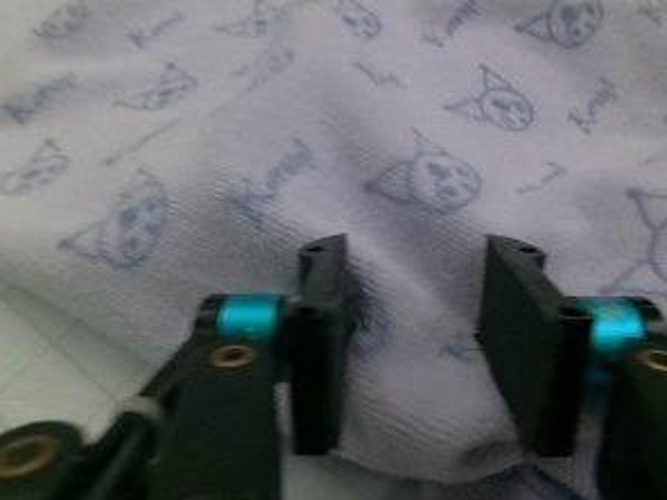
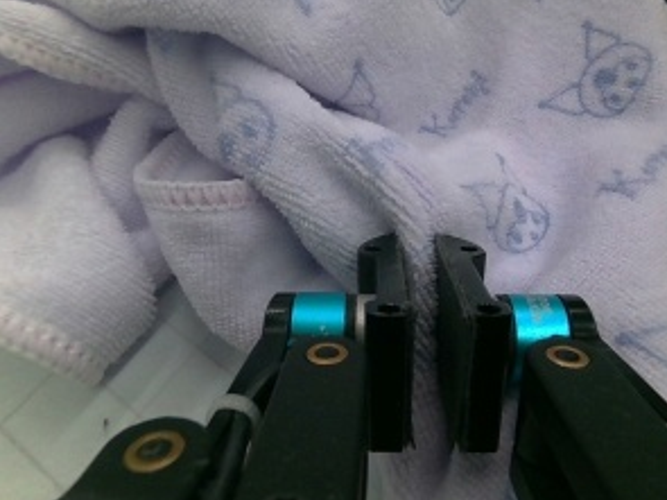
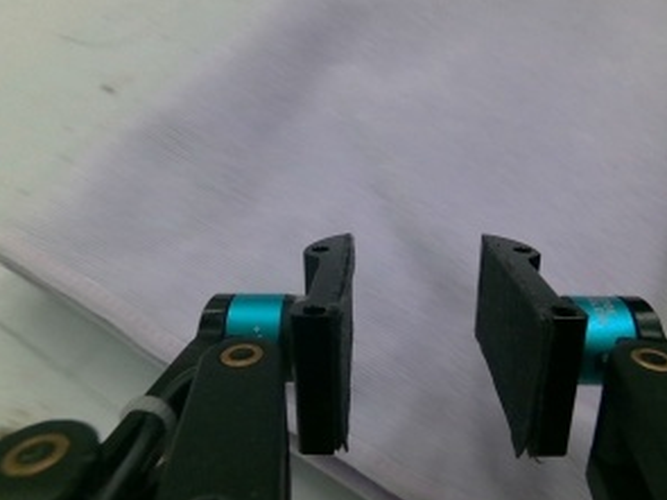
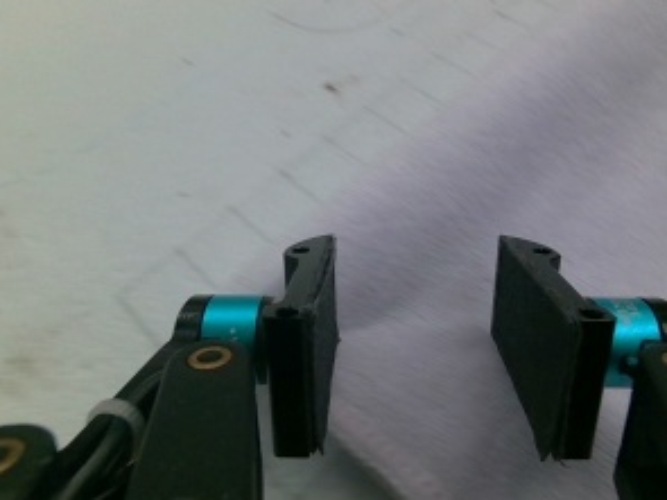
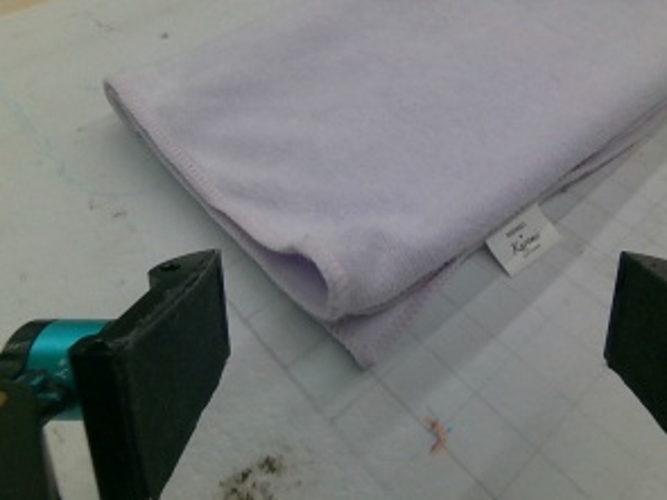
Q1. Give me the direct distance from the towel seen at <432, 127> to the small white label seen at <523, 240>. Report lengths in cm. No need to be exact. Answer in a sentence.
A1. The distance of the towel seen at <432, 127> from the small white label seen at <523, 240> is about 7 cm.

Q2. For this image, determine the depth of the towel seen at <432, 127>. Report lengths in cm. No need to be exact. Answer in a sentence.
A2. The scene depth at the towel seen at <432, 127> is 22 cm.

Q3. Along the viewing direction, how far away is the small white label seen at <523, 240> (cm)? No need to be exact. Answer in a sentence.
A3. From the lens, the small white label seen at <523, 240> is about 19 cm away.

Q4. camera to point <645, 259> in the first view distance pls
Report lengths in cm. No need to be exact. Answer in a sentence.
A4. Looking through the camera, point <645, 259> in the first view is about 12 cm away.

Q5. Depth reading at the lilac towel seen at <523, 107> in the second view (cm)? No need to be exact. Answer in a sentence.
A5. The lilac towel seen at <523, 107> in the second view sits 13 cm from the camera.

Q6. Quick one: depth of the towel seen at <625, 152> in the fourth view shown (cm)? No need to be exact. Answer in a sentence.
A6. Measured from the camera, the towel seen at <625, 152> in the fourth view shown is 15 cm away.

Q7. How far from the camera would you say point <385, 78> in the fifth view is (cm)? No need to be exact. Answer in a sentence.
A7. Measured from the camera, point <385, 78> in the fifth view is 24 cm away.

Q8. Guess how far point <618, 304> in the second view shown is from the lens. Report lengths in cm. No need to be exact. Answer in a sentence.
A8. The camera's distance to point <618, 304> in the second view shown comes out to 9 cm.

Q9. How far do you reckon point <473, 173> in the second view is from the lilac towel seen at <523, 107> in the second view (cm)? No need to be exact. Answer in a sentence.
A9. The segment joining point <473, 173> in the second view and the lilac towel seen at <523, 107> in the second view has a length of 3 cm.

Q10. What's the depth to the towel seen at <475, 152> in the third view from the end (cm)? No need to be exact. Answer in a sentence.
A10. Relative to the camera, the towel seen at <475, 152> in the third view from the end sits at a depth of 19 cm.

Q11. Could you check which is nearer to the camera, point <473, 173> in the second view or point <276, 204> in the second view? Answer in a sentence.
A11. Comparing point <473, 173> in the second view with point <276, 204> in the second view, the nearer to the camera is point <276, 204> in the second view.

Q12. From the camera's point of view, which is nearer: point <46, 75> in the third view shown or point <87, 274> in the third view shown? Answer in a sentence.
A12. Looking at point <46, 75> in the third view shown and point <87, 274> in the third view shown, what sits nearer the lens is point <87, 274> in the third view shown.

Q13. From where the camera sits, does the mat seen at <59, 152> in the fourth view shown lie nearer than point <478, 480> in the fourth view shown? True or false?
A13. false

